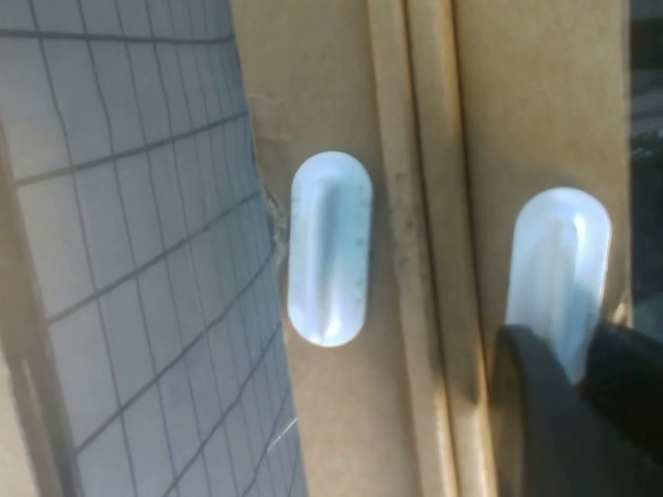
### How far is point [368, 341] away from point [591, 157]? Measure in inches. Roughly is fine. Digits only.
2

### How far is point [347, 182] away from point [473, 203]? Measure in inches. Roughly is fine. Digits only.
1

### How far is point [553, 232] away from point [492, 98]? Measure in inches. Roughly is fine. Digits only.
1

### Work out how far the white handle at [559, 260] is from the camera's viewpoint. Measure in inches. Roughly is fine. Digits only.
4

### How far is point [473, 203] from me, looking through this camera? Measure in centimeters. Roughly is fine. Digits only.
12

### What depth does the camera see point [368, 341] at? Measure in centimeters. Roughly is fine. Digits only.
13

